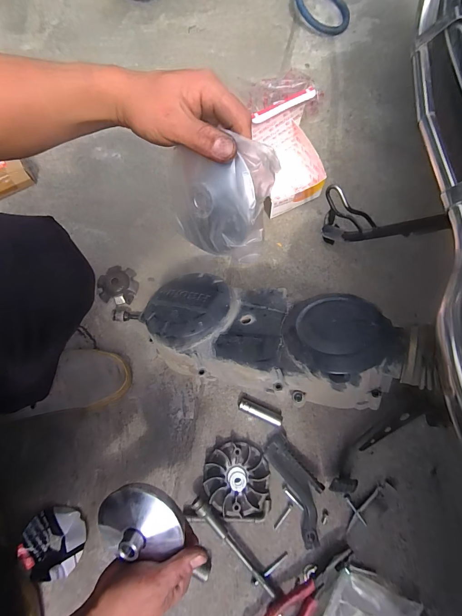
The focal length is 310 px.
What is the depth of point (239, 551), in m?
0.491
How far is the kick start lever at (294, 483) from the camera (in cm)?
52.4
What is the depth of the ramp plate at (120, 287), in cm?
64.2
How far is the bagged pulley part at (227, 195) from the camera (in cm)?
31.8
